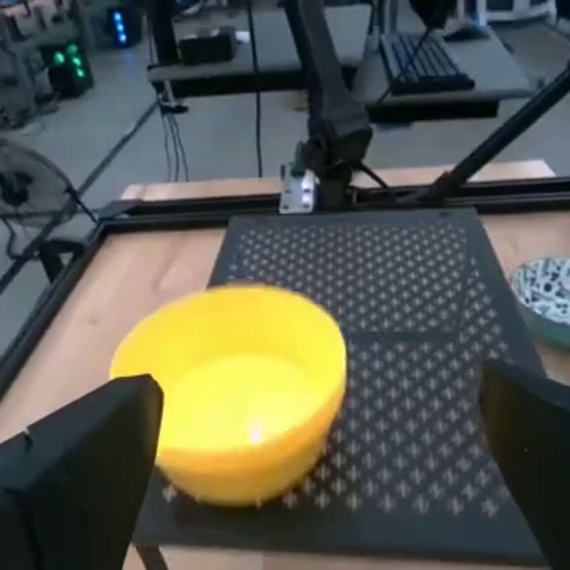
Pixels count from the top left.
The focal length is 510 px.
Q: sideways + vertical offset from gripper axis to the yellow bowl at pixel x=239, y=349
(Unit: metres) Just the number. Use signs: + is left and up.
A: 0.027, -0.087
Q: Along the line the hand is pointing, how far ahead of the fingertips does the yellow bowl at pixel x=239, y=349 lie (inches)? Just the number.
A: 7.4
